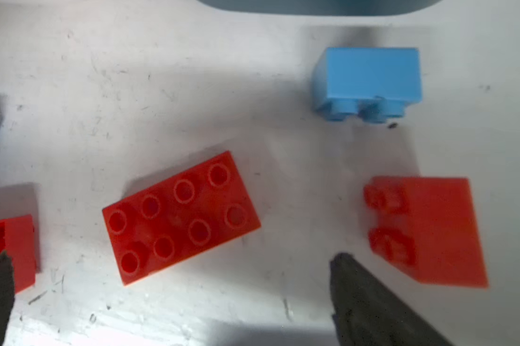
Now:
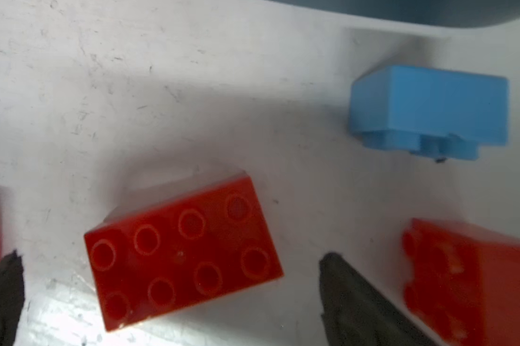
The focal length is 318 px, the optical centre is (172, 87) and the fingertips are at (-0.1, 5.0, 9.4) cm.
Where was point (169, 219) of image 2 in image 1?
[166, 188]
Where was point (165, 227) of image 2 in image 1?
[164, 195]
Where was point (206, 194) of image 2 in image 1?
[194, 167]
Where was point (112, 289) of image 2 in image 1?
[126, 248]
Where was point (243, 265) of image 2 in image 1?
[226, 219]
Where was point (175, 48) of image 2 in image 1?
[167, 58]
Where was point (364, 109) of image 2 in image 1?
[318, 87]
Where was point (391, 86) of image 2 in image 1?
[327, 64]
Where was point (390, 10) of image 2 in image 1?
[335, 8]
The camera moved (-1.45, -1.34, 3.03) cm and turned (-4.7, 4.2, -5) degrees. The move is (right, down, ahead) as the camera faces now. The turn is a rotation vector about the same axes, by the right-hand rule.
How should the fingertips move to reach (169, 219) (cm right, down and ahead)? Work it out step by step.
Same point in image 1: (166, 188)
Lens distortion: small
Corrected for the turn = (166, 188) rotated by (4.7, -4.2, 5) degrees = (135, 159)
Parallax in y = 159 − 219 = -60 px
Pixels from centre = 159 − 87 = 72 px
Depth = (focal length × move down − pixels from centre × move ahead) ÷ parallax = (318 × (-1.34) − 72 × 3.03) ÷ (-60) = (-426.12 − 218.16) ÷ (-60) = -644.28 ÷ (-60) = 10.7 cm
Right of the camera ≈ -0.1 cm
Down from the camera ≈ 4.1 cm
From the fingertips = (right, down, depth) − fingertips = (-0.1, 4.1, 10.7) − (-0.1, 5.0, 9.4) = (0.0, -0.9, 1.3) cm
Would the fingertips close on that exact spot? no
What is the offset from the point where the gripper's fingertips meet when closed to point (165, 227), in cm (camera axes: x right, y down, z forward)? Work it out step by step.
Same point in image 1: (164, 195)
Lens distortion: small
Corrected for the turn = (164, 195) rotated by (4.7, -4.2, 5) degrees = (133, 165)
Parallax in y = 165 − 227 = -62 px
Pixels from centre = 165 − 87 = 78 px
Depth = (focal length × move down − pixels from centre × move ahead) ÷ parallax = (318 × (-1.34) − 78 × 3.03) ÷ (-62) = (-426.12 − 236.34) ÷ (-62) = -662.46 ÷ (-62) = 10.7 cm
Right of the camera ≈ -0.2 cm
Down from the camera ≈ 4.4 cm
From the fingertips = (right, down, depth) − fingertips = (-0.2, 4.4, 10.7) − (-0.1, 5.0, 9.4) = (-0.1, -0.6, 1.3) cm
Would the fingertips close on that exact spot? maybe
